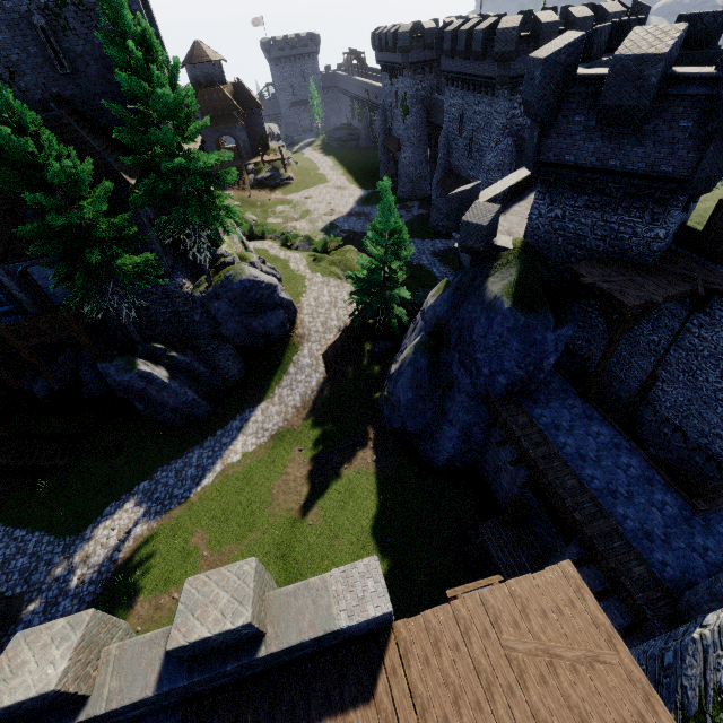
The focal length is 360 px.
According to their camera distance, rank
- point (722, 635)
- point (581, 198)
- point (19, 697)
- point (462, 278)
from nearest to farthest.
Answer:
point (19, 697)
point (722, 635)
point (581, 198)
point (462, 278)

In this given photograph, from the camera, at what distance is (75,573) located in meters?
18.4

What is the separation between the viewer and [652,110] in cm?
1092

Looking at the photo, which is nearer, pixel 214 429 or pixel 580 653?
pixel 580 653

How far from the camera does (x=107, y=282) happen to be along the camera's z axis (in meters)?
19.0

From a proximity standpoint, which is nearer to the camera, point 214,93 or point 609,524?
point 609,524

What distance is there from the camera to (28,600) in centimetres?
1762

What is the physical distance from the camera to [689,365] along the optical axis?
14.3 metres

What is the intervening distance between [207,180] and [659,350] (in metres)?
22.2

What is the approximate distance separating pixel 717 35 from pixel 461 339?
13913mm

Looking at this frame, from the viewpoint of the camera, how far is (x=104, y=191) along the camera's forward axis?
19.0 m

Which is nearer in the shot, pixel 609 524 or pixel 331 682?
pixel 331 682

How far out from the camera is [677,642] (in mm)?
7902

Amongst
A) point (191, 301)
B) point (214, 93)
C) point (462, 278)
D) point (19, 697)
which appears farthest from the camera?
point (214, 93)

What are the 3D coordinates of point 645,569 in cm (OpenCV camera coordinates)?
(858, 630, 1092)

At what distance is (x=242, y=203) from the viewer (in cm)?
5022

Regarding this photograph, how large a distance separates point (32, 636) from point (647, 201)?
19879 mm

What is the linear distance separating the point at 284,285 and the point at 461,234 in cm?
1766

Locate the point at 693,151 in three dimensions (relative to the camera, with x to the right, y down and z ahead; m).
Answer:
(9.90, -6.26, 10.80)

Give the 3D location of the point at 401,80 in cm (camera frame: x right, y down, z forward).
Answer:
(476, -3330, 4288)

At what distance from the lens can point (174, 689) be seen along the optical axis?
614cm

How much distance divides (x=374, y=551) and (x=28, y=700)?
45.7 ft

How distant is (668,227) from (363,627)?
15504mm
